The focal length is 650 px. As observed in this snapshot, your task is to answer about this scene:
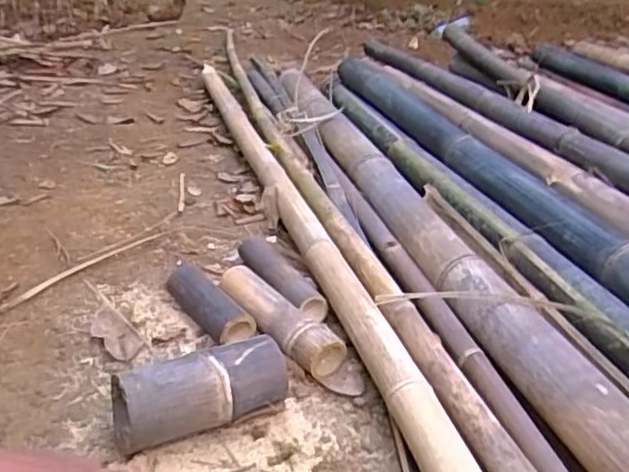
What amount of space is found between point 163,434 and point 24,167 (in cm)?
103.4

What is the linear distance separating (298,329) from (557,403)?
0.366 meters

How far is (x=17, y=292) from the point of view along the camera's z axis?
1.092m

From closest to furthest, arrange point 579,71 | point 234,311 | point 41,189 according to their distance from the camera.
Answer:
point 234,311, point 41,189, point 579,71

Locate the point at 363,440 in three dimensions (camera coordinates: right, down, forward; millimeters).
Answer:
(63, 265, 842)

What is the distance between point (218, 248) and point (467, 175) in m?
0.582

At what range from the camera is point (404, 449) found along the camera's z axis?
32.92 inches

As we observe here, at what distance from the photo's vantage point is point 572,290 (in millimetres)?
1042

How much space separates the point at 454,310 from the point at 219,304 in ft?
1.215

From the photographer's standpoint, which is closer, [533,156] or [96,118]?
[533,156]

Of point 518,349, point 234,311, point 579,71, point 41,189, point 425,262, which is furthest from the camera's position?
point 579,71

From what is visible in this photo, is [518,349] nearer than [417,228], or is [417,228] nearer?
[518,349]

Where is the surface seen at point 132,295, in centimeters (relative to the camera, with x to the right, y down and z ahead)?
(-31.4, 10.3, 111.7)

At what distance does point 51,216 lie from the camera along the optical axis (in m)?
1.344

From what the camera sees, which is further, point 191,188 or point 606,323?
point 191,188

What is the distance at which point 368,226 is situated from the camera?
1.355 meters

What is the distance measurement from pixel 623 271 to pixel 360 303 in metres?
0.430

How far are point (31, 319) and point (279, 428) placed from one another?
1.568 feet

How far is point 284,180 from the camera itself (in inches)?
55.38

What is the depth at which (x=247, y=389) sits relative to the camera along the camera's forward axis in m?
0.831

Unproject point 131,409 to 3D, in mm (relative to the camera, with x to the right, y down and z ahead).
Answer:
(-220, 208, 779)

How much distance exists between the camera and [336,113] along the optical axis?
1.815 meters

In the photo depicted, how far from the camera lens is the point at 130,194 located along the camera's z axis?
57.36 inches
